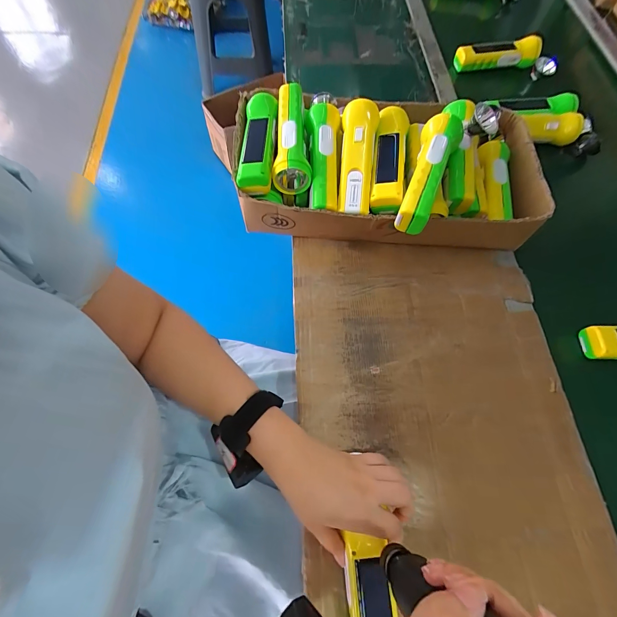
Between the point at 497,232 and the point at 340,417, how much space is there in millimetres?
329

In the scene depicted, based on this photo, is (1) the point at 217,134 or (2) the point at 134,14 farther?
(2) the point at 134,14

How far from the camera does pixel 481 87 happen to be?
2.350 ft

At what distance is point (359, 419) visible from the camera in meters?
0.37

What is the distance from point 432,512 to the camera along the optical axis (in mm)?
345

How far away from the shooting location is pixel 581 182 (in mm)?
835

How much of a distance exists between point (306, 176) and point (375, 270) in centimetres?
16.1

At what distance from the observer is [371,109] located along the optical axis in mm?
433

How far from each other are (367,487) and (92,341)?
0.26m

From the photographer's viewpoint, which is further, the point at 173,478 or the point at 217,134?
the point at 217,134

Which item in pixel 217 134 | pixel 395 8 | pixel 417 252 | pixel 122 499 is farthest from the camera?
pixel 217 134

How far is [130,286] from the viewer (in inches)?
12.62

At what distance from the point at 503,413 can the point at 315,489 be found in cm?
25.3

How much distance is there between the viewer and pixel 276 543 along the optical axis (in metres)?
0.36

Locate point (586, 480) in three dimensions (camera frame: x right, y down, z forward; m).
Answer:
(0.318, 0.197, 0.355)

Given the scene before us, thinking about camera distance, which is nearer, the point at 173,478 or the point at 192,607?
the point at 173,478

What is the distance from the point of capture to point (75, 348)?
0.19 m

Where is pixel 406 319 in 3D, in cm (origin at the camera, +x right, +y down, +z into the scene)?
(13.4, 1.5, 42.5)

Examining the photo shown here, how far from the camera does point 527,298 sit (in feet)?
1.46

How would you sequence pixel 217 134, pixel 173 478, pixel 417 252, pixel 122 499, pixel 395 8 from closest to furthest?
1. pixel 122 499
2. pixel 173 478
3. pixel 417 252
4. pixel 395 8
5. pixel 217 134

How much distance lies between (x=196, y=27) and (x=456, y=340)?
5.646 feet

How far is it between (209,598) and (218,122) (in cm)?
135.8

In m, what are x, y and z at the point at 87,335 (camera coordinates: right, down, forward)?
(-0.143, 0.018, 0.201)
